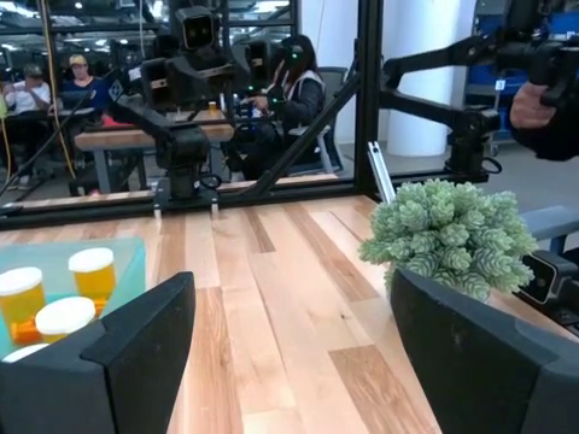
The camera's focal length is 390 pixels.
the spot at (36, 78) camera depth: 3.4 m.
spatial distance the spot at (0, 29) to the spot at (85, 47): 0.8 m.
the spot at (0, 29) or the spot at (478, 375) farther away: The spot at (0, 29).
distance camera to the spot at (573, 281): 0.4 m.
